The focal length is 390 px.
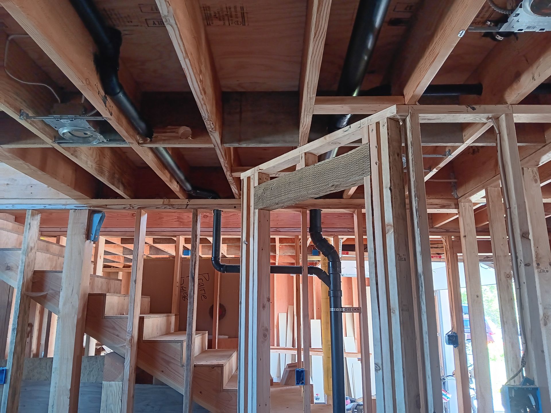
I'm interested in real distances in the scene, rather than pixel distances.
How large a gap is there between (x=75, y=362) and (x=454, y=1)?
320 cm

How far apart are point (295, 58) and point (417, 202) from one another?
2.99ft

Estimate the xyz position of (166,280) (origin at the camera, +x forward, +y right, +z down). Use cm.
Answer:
(489, -136, 93)

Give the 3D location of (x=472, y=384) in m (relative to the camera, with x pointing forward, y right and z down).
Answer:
(7.41, 3.73, 3.36)

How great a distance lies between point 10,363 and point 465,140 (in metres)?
3.45

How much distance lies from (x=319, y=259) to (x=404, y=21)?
14.1ft

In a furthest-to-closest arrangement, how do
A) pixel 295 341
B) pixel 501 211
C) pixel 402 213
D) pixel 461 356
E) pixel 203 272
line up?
pixel 295 341, pixel 203 272, pixel 461 356, pixel 501 211, pixel 402 213

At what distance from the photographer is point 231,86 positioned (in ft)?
6.84

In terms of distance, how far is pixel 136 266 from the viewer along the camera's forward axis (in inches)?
124

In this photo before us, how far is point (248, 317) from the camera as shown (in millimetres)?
1946

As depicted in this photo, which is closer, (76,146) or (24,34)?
(24,34)

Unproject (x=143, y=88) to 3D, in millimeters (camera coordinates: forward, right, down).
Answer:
(2119, -711, -636)

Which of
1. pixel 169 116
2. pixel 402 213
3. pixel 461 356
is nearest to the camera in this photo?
pixel 402 213

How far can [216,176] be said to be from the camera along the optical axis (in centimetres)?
329

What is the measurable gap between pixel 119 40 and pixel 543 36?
5.61ft

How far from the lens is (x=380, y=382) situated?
127cm

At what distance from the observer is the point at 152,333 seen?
3418mm

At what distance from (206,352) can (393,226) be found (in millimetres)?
3332

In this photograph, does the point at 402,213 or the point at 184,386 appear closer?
the point at 402,213

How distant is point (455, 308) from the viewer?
365cm

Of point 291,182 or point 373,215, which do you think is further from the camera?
point 291,182

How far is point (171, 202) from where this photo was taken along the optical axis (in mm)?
3234

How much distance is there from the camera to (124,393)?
2873 mm
